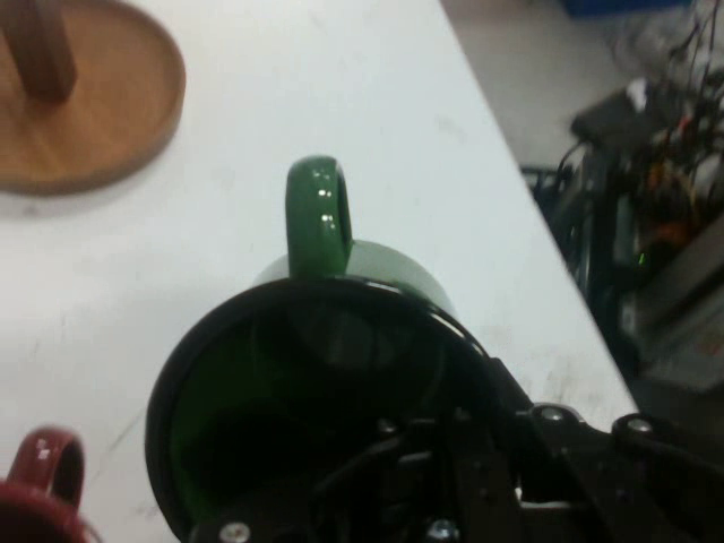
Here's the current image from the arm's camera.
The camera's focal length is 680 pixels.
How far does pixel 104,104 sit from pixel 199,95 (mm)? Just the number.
56
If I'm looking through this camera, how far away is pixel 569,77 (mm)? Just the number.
1358
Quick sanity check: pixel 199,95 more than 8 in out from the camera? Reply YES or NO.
YES
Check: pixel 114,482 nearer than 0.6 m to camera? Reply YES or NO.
YES
